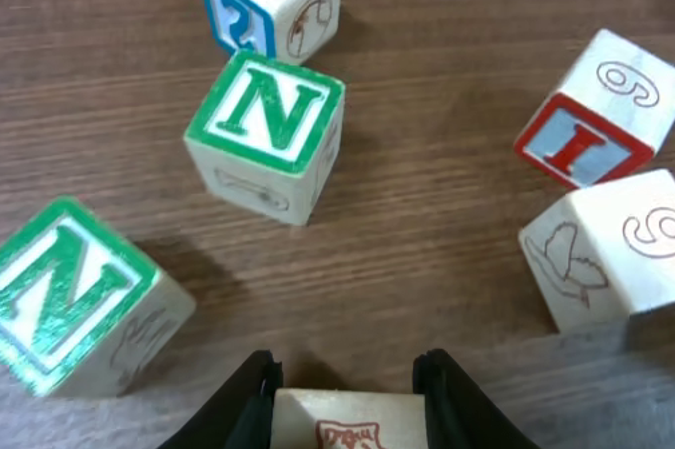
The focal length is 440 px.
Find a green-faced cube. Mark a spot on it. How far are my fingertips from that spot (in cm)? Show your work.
Where the fingertips would meet: at (347, 374), depth ≈ 9.5 cm
Green-faced cube: at (71, 306), depth ≈ 8.2 cm
Forward = object depth − fingertip depth = 8.2 − 9.5 = -1.3 cm
Right of the fingertips ≈ -5.3 cm
Down from the fingertips ≈ -1.7 cm
Distance = √(forward² + right² + down²) = √((-1.3)² + (-5.3)² + (-1.7)²) = 5.7 cm
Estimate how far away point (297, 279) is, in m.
0.118
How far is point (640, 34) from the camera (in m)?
0.167
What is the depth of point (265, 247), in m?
0.121
